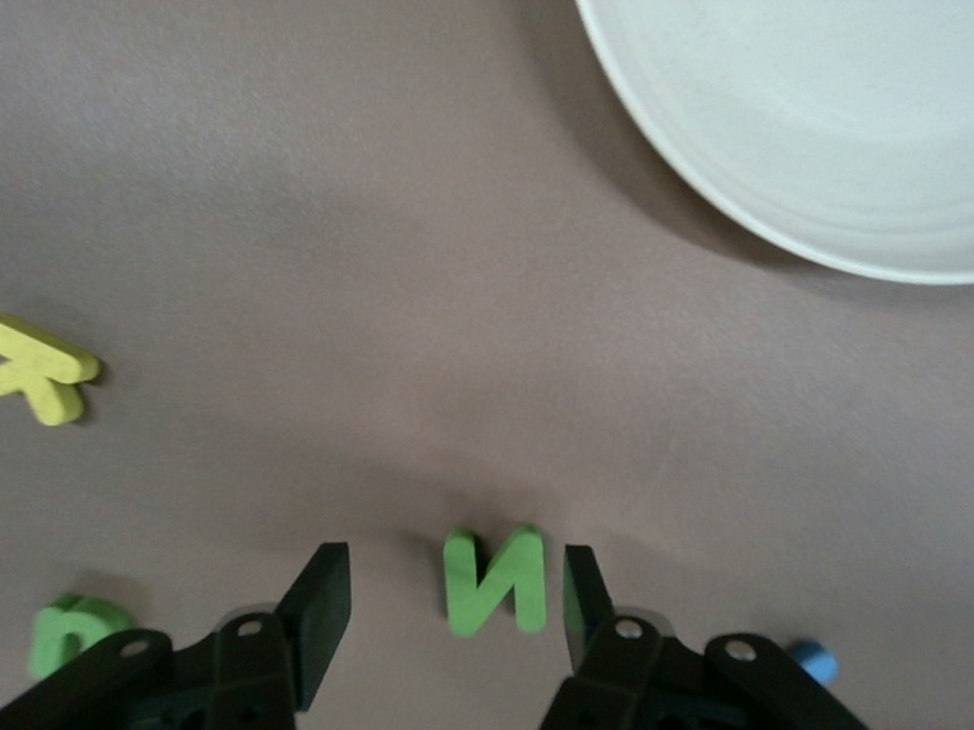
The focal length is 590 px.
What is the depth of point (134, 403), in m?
0.17
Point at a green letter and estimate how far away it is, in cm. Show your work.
Position in the image: (515, 569)
Endpoints: (446, 584), (543, 578)
Apparent size = sqrt((543 - 446)**2 + (584 - 578)**2) = 97 px
Actual size ~ 2.9 cm
Depth = focal length * actual size / apparent size = 590 * 2.9 / 97 = 17.6 cm
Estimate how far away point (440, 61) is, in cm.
16.1
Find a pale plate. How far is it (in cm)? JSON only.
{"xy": [816, 117], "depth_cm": 15.9}
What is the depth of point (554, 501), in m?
0.18
